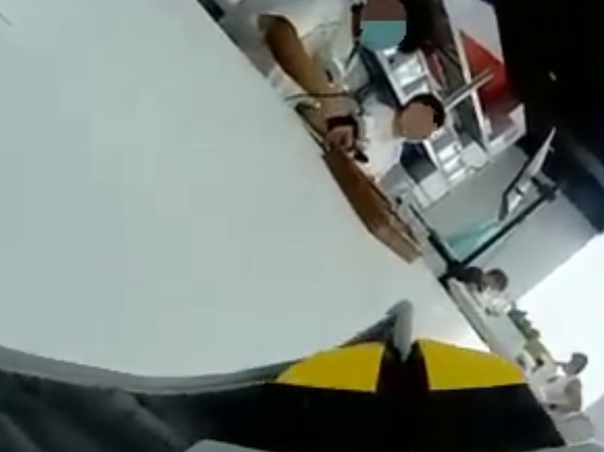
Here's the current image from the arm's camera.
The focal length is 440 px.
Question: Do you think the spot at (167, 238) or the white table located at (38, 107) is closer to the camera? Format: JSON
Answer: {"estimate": "white table located at (38, 107)"}

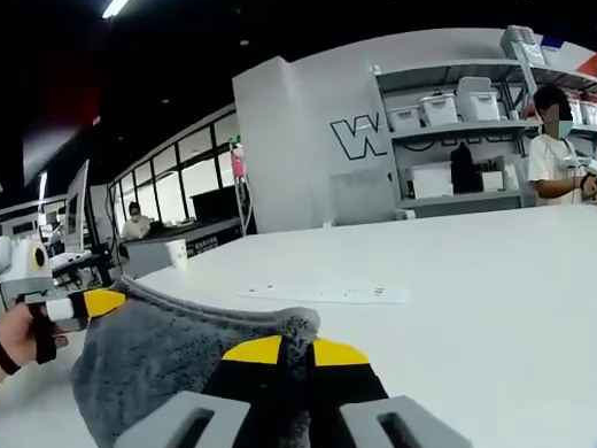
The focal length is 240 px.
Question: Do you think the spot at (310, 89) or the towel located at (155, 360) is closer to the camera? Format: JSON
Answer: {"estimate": "towel located at (155, 360)"}

